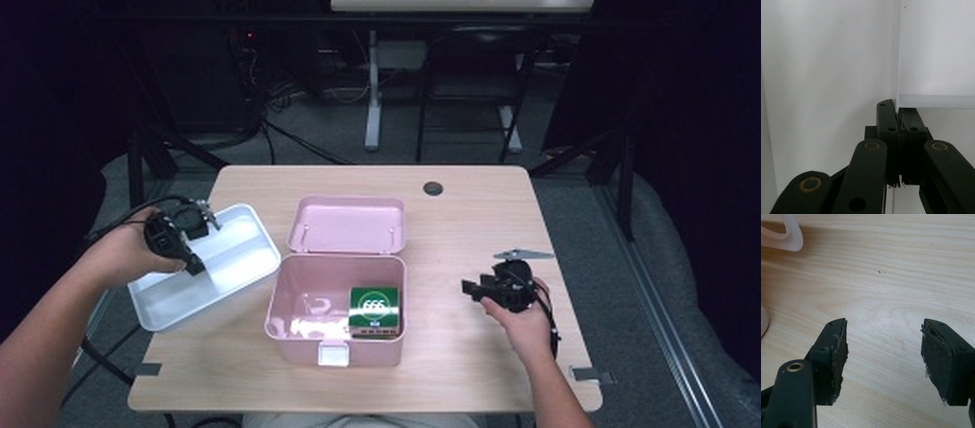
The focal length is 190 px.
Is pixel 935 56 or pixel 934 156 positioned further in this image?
pixel 935 56

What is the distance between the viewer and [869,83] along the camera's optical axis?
0.18m

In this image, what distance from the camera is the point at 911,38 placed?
0.17 m

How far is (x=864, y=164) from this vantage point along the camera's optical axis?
0.06 m

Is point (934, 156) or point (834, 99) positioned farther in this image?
point (834, 99)

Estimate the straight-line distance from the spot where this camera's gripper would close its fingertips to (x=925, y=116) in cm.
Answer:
7.7

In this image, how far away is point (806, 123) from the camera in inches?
7.34

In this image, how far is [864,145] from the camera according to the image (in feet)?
0.25

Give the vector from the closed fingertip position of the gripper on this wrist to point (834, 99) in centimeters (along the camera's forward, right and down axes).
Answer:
(7.1, -4.6, -0.9)

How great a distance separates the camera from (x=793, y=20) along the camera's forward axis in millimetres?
172

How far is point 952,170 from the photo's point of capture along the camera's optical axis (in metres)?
0.06

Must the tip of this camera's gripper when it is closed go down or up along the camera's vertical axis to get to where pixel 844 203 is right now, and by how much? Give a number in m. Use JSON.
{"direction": "down", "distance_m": 0.022}

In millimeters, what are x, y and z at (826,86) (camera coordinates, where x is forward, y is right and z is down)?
(180, -38, -18)

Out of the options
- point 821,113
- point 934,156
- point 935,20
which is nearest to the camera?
point 934,156

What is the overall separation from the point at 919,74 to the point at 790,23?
0.12m

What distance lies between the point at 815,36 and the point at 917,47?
9.0 cm

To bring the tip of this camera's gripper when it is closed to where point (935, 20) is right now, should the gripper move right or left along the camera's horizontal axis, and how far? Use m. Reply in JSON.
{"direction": "right", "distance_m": 0.042}

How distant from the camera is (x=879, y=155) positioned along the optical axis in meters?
0.07

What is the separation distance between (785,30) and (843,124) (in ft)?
0.32

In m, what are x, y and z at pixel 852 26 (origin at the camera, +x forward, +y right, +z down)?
(0.171, -0.014, -0.071)

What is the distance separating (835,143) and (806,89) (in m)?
0.06

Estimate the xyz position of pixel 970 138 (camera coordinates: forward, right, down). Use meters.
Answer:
(0.180, 0.098, 0.030)

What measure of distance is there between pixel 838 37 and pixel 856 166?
13.8cm

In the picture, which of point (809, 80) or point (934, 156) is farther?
point (809, 80)

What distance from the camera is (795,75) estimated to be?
0.590 feet

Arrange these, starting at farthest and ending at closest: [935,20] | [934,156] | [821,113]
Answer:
[821,113], [935,20], [934,156]

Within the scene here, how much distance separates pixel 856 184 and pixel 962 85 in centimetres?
15.1
